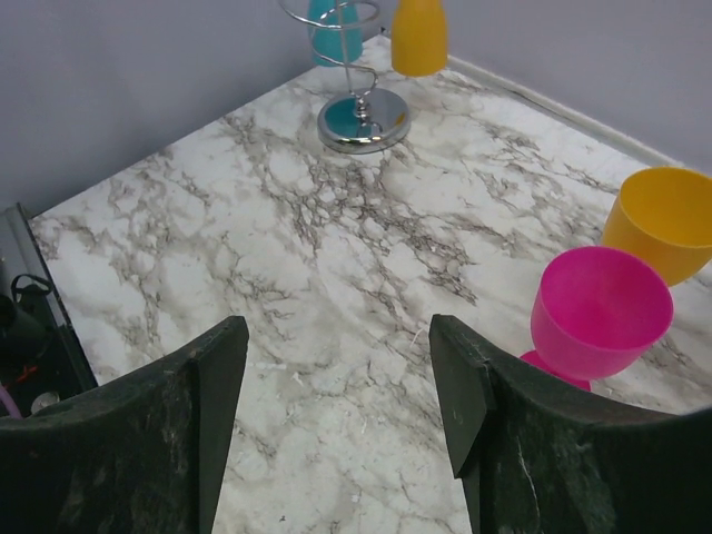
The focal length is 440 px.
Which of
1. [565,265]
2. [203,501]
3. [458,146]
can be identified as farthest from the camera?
[458,146]

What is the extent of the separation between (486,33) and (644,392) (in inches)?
23.39

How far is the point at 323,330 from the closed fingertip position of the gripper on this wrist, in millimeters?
346

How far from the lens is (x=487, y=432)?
9.0 centimetres

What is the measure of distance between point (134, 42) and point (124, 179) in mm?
204

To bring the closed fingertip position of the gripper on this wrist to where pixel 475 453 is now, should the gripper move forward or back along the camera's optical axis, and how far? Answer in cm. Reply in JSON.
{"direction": "back", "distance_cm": 5.1}

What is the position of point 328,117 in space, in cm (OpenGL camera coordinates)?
(-4.6, 24.0, -69.1)

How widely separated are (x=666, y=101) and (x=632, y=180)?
307 millimetres

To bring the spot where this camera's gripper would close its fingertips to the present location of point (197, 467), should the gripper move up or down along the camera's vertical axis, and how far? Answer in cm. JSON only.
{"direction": "down", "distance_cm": 2.7}

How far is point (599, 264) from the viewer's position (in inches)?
12.65

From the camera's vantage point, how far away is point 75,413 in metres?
0.07

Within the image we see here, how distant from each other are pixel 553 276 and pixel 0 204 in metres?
0.78

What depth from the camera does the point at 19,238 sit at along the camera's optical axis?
635 mm

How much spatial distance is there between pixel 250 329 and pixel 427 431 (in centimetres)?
22.5

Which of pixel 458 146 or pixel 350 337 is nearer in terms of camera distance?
pixel 350 337

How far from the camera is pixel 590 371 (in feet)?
1.00

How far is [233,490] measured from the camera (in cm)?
40.3

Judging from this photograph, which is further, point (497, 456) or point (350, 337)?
point (350, 337)

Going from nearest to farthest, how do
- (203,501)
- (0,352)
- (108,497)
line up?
(108,497) → (203,501) → (0,352)

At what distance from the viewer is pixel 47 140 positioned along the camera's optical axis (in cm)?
65.0

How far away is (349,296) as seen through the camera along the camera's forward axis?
51.2cm

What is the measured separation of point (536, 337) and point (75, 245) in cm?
61.5

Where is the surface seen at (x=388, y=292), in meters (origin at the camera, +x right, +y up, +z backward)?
(0.036, -0.027, -0.510)

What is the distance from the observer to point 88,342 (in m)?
0.52

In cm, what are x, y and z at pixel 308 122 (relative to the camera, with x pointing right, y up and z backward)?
(-8.1, 24.0, -71.9)

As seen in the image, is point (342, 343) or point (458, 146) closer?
point (342, 343)

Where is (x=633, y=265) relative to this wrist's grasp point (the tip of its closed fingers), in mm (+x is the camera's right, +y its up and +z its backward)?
(201, 21, -157)
